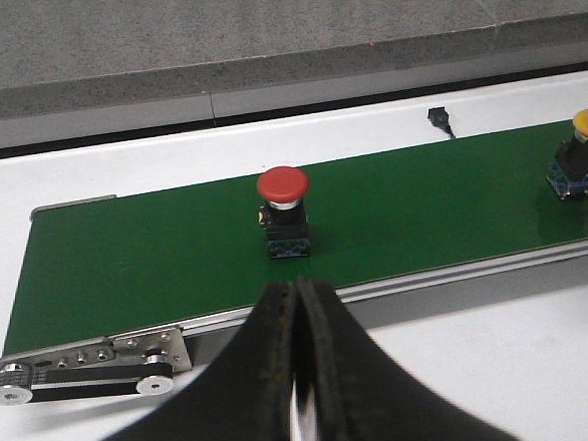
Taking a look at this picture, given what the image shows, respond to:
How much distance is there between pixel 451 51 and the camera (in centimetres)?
62.2

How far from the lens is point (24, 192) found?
1.883ft

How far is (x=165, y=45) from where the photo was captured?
1.981 feet

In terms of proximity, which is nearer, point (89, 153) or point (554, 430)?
point (554, 430)

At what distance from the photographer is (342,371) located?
0.08 m

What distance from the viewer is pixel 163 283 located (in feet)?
1.31

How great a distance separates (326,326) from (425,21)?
61.3 centimetres

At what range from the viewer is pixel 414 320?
444mm

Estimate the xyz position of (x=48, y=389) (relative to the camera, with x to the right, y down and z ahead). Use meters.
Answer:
(-0.178, 0.123, 0.366)

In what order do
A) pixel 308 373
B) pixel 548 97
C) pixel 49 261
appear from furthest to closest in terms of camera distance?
pixel 548 97, pixel 49 261, pixel 308 373

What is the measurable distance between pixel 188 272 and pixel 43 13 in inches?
19.76

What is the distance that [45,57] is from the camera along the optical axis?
1.950 ft

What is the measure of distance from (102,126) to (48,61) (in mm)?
95

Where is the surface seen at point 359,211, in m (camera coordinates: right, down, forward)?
(0.059, -0.008, 0.439)

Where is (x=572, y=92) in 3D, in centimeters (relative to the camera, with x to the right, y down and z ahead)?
(37.5, -17.2, 66.2)

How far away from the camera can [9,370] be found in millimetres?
350

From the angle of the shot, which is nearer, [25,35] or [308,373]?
[308,373]

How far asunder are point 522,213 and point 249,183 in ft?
0.81

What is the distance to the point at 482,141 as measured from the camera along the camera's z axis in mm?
494

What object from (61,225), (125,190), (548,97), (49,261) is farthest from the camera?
(548,97)

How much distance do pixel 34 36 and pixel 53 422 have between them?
48.4 cm

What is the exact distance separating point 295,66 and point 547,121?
1.069 feet

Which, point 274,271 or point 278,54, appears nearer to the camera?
point 274,271
